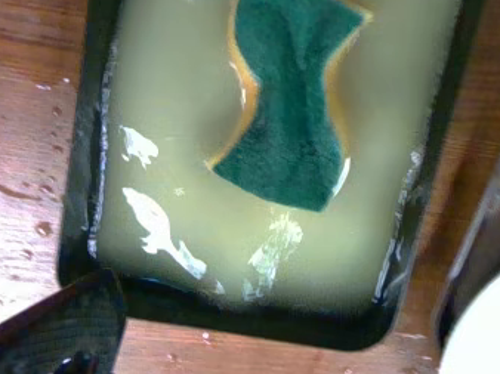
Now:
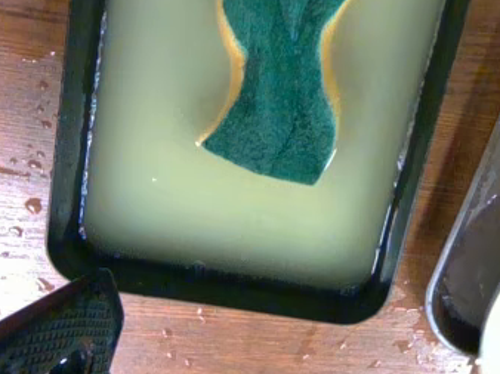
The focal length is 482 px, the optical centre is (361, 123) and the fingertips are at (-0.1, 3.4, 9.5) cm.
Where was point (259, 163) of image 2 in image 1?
[267, 189]
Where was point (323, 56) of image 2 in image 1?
[327, 86]
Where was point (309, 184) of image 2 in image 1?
[317, 210]
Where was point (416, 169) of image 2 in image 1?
[422, 195]
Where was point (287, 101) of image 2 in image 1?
[295, 128]
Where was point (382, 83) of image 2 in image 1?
[389, 112]
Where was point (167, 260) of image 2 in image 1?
[176, 284]
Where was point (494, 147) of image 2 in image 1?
out of view
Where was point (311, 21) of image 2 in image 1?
[319, 52]
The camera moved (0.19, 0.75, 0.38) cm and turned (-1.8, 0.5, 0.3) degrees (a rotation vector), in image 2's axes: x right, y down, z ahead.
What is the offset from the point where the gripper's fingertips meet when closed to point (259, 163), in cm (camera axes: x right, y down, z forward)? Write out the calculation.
In image 1: (267, 189)
Lens distortion: small, but the parallax is too slight for a reliable depth
Estimated depth ~ 27.8 cm
Right of the camera = (x - centre x) * depth / focal length = (259 - 361) * 27.8 / 482 = -5.9 cm
Down from the camera = (y - centre y) * depth / focal length = (163 - 123) * 27.8 / 482 = 2.3 cm
Offset = (right, down, depth) - fingertips = (-5.9, 2.3, 27.8) - (-0.1, 3.4, 9.5) = (-5.8, -1.1, 18.3) cm
Between the fingers? no
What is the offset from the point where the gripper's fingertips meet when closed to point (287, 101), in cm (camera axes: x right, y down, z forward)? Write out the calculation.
In image 1: (295, 128)
Lens distortion: small, but the parallax is too slight for a reliable depth
Estimated depth ~ 27.2 cm
Right of the camera = (x - centre x) * depth / focal length = (287 - 361) * 27.2 / 482 = -4.2 cm
Down from the camera = (y - centre y) * depth / focal length = (101 - 123) * 27.2 / 482 = -1.2 cm
Offset = (right, down, depth) - fingertips = (-4.2, -1.2, 27.2) - (-0.1, 3.4, 9.5) = (-4.1, -4.6, 17.7) cm
Between the fingers? no
